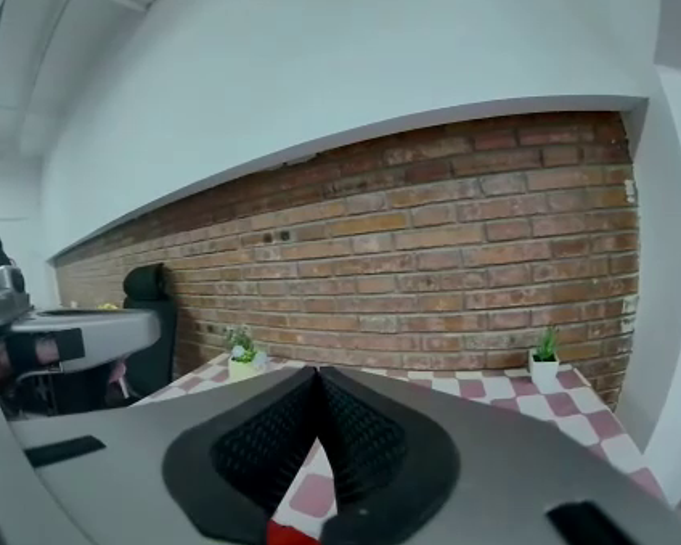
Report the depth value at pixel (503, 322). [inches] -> 23.5
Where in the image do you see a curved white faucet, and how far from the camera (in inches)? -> Not visible.
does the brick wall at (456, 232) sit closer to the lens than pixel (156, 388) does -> Yes.
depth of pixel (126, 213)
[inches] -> 35.6
